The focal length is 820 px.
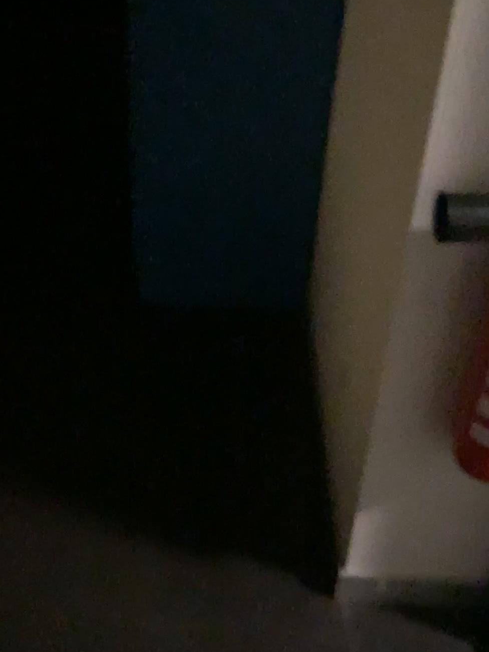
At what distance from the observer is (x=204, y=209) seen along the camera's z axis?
7.24 feet

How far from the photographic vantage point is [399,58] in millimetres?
1252

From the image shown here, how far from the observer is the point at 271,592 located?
166cm

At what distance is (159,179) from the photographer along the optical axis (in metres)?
2.15

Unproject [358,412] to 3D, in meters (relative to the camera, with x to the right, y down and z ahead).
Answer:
(0.21, 0.16, 1.59)

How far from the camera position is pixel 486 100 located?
1.05 metres

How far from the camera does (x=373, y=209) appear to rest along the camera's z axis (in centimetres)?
147

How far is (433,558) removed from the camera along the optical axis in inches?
63.7

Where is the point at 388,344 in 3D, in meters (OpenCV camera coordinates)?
(0.23, 0.03, 1.33)

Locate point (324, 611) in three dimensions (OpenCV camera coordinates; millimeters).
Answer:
(151, 544, 1639)

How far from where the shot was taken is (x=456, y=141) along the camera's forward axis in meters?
1.09

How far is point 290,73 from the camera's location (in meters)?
1.97
